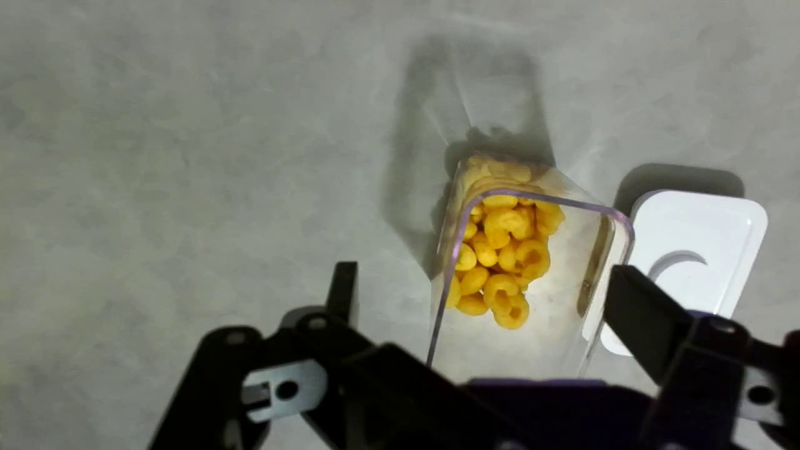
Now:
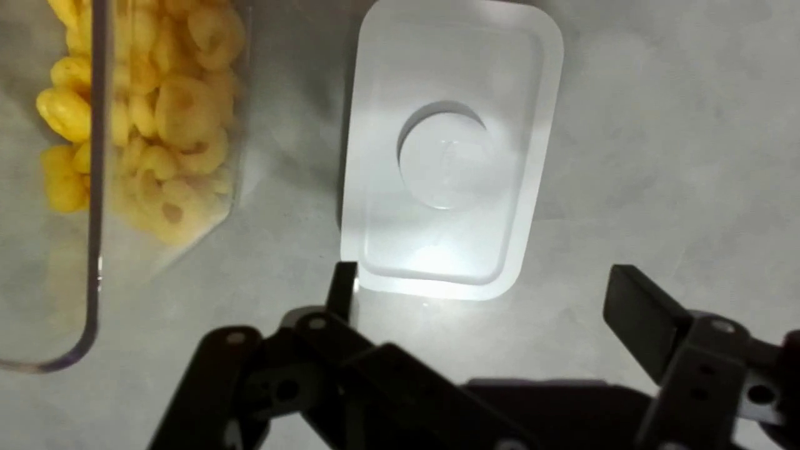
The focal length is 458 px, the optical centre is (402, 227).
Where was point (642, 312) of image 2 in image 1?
on the gripper
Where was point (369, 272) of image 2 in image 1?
[610, 341]
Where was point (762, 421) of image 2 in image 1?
on the gripper
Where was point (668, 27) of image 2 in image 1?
out of view
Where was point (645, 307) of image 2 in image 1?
on the gripper
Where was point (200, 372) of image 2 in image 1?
on the gripper
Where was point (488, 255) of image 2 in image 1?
hidden
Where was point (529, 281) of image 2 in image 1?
hidden
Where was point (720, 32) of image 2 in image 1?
out of view
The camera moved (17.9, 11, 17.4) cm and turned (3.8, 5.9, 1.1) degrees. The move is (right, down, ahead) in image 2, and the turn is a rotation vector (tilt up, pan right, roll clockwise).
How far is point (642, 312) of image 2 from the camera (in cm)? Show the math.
In image 1: it moves with the camera, so can't triangulate
Estimated depth ≈ 13.7 cm
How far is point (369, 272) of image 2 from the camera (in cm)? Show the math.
In image 1: (610, 341)
Lens distortion: small
Corrected for the turn = (610, 341) rotated by (-3.8, -5.9, -1.1) degrees = (561, 365)
Parallax in x = 561 - 369 = 192 px
Pixels from centre = 561 - 402 = 159 px
Depth = (focal length * move right - pixels from centre * move ahead) / parallax = (458 * 17.9 - 159 * 17.4) / 192 = (8198.2 - 2766.6) / 192 = 5431.6 / 192 = 28.3 cm
